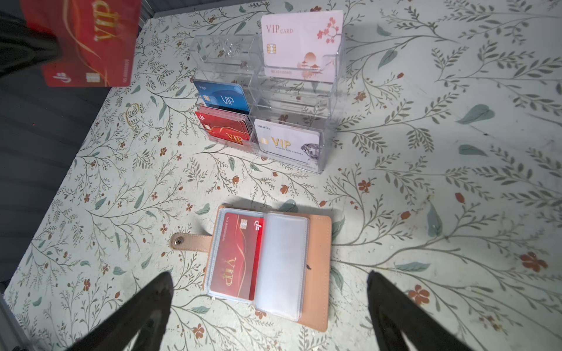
If the red VIP card at 82,43 is to end up where the blue VIP card at 223,99 is now, must it go left or right in the camera view?
1. left
2. right
2.
If a hook dragged the red VIP card at 82,43 horizontally until it reached the nearer side edge of the picture, would it move left or right?
1. right
2. left
2.
If the photo is rotated 90 degrees clockwise, which ends up farther right: the pink VIP card at 301,45 or the blue VIP card at 223,99?
1. the blue VIP card
2. the pink VIP card
2.
Someone ordered these by distance from the lens, farthest first: the pink VIP card at 301,45, then the red VIP card at 82,43. Is that correct or wrong?
1. wrong
2. correct
2.
